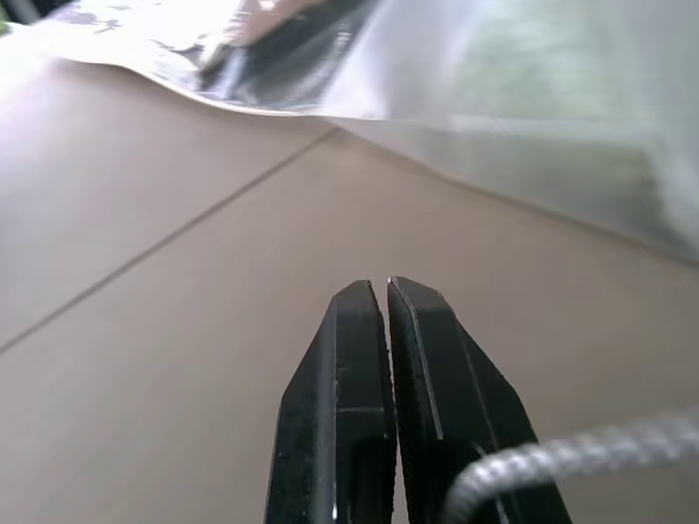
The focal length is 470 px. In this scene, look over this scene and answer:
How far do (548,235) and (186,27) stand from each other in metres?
0.201

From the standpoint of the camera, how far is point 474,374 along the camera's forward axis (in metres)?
0.065

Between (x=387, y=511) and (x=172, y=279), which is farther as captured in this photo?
(x=172, y=279)

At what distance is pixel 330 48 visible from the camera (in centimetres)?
21.2

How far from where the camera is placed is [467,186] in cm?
15.4

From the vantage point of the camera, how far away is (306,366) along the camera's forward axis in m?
0.069

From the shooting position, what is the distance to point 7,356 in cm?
13.8

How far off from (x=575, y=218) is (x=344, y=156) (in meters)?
0.082

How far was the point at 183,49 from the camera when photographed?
0.231 metres

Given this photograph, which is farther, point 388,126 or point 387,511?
point 388,126

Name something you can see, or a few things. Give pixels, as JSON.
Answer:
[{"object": "cord", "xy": [576, 460]}]

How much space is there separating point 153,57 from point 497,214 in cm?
20.1

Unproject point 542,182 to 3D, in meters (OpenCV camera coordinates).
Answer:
(0.060, -0.025, 0.149)

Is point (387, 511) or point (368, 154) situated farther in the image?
point (368, 154)

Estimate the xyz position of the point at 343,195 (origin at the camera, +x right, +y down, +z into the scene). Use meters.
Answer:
(-0.002, -0.023, 0.163)

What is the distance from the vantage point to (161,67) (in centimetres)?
23.9

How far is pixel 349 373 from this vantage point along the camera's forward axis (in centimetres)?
6.4
